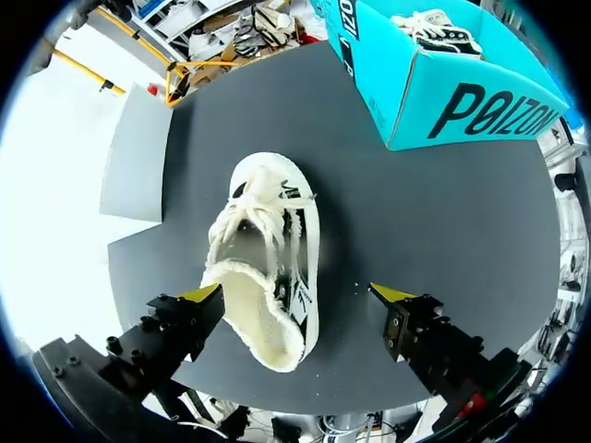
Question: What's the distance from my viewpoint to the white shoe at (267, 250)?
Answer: 149 millimetres.

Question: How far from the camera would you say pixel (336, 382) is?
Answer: 198 millimetres.

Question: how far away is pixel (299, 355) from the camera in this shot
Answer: 171 millimetres.

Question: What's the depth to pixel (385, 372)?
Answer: 182 millimetres.

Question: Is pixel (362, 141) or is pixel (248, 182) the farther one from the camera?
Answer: Pixel (362, 141).

